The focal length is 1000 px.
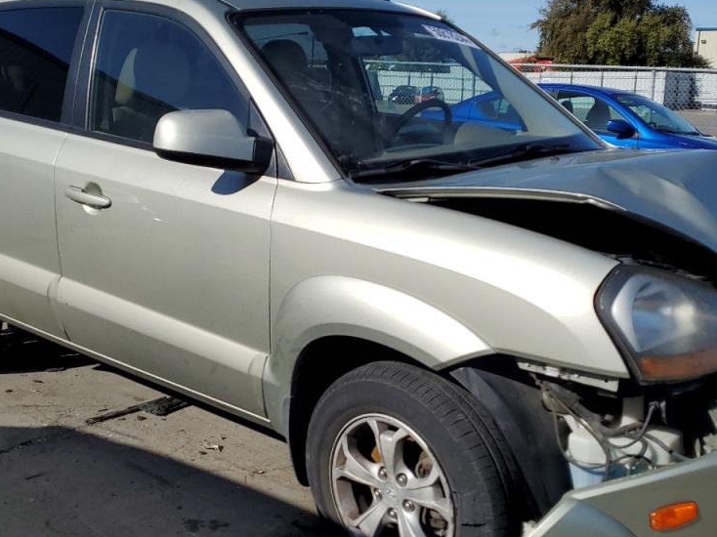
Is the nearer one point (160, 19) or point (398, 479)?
point (398, 479)

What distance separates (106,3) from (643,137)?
363 inches

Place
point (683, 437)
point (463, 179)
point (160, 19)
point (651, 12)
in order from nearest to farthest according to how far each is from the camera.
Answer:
point (683, 437), point (463, 179), point (160, 19), point (651, 12)

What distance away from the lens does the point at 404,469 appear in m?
2.91

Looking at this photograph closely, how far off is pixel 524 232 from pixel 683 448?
0.70m

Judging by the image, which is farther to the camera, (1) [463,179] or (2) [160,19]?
(2) [160,19]

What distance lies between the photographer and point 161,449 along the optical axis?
13.6 feet

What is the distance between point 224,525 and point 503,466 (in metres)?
1.26

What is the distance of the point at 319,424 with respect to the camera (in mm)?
3077

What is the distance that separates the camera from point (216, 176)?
3432mm

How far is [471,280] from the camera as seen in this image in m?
2.63

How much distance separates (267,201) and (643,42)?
201 feet

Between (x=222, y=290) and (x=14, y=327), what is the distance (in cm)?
175

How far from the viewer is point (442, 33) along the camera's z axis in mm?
4272

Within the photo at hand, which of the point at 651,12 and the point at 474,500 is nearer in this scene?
the point at 474,500

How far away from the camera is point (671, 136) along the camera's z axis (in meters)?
12.3

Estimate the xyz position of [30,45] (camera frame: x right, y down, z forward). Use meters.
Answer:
(-1.40, -0.96, 4.39)

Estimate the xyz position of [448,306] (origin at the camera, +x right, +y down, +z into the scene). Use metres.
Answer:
(0.24, 0.10, 2.69)

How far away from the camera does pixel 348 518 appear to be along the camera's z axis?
3110mm

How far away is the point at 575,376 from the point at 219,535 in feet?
4.94

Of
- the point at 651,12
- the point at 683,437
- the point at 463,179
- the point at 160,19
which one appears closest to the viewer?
the point at 683,437

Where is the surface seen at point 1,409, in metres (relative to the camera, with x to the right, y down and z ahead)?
(-1.61, 0.64, 4.61)

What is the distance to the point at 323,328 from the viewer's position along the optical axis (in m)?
3.00
